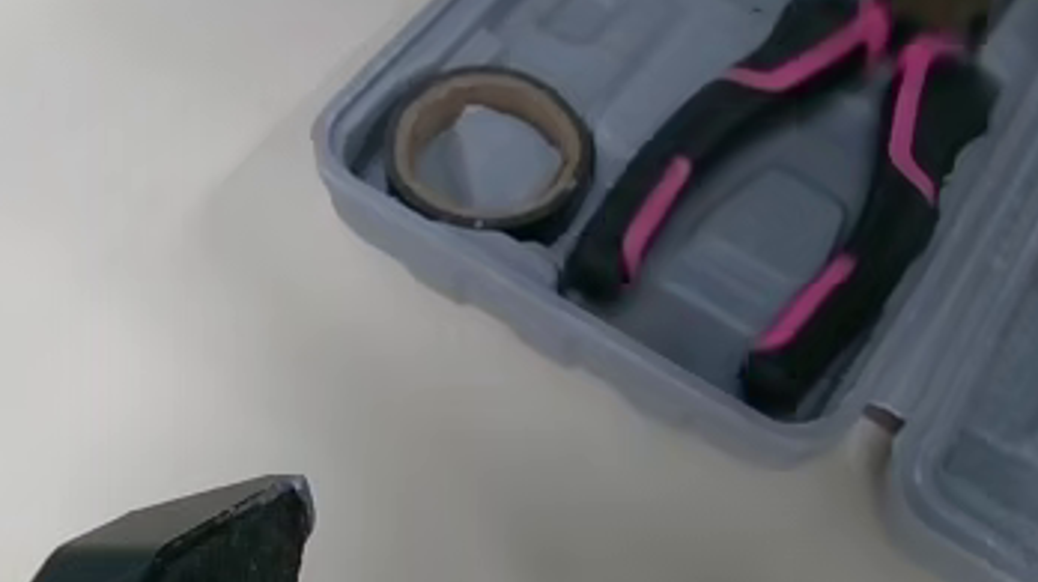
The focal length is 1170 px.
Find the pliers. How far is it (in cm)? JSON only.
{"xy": [926, 10], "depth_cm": 26.9}
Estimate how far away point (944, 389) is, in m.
0.22
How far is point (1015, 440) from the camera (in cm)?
22.9
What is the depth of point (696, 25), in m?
0.27
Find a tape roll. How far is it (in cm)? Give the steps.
Pixel: (502, 91)
Opposite edges: (393, 130), (592, 169)
Size in pixels = √((592 - 393)² + (169 - 130)²) = 203 px
Actual size ≈ 4.2 cm
Depth = focal length × actual size / size in pixels = 1170 × 4.2 / 203 = 24.2 cm
